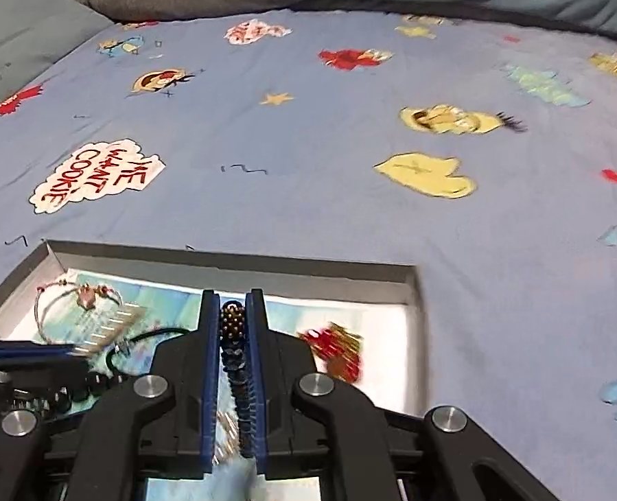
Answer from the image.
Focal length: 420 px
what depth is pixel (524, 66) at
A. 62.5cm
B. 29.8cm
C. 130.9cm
A
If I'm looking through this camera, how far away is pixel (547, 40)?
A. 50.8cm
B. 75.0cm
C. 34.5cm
B
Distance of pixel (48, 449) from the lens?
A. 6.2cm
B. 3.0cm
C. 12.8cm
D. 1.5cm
A
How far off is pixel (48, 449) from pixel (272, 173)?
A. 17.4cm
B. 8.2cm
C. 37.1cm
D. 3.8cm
C
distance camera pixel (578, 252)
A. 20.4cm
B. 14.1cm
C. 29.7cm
C
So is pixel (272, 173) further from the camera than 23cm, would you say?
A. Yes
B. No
A
